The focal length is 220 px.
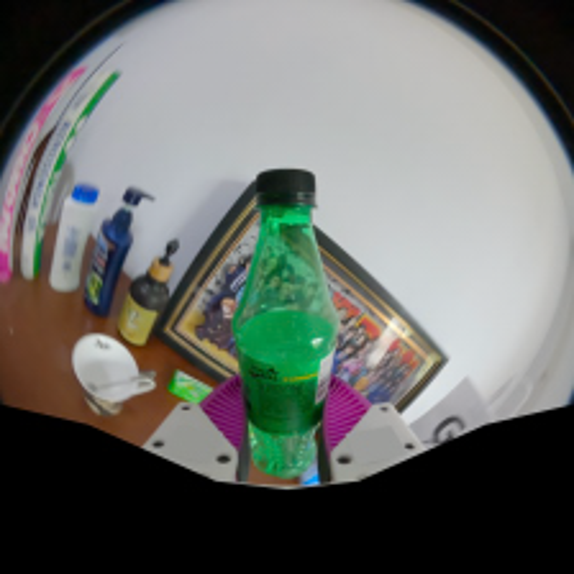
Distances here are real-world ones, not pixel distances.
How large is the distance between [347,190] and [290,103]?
227 mm

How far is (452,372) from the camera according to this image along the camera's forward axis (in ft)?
1.753

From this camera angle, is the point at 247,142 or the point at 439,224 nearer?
the point at 247,142

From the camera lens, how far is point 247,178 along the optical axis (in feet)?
1.308

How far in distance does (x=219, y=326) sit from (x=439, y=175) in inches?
23.08

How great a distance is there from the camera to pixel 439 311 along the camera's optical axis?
0.474 metres

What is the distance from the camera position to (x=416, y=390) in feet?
1.523

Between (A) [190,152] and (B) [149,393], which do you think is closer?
(B) [149,393]

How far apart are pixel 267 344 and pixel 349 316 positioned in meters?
0.366

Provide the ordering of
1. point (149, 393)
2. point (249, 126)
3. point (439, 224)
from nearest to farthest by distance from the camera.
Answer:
point (149, 393), point (249, 126), point (439, 224)

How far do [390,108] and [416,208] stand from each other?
247mm

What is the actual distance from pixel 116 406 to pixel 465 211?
0.768 meters

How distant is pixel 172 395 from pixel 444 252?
2.111 feet

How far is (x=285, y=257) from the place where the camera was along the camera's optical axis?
0.294 feet

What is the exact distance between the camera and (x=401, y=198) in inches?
15.83

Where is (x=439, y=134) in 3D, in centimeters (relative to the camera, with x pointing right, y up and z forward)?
(37.2, 37.1, 34.5)

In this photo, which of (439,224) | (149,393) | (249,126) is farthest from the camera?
(439,224)

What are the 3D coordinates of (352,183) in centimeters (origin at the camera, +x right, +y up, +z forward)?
(12.8, 20.3, 39.8)

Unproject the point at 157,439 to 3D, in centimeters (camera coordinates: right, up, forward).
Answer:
(-5.4, -6.4, 6.4)

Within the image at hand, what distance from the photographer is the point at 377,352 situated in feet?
1.464

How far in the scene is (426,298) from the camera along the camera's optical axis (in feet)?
1.525

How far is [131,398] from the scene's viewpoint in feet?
0.826

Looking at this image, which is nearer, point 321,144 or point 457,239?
point 321,144
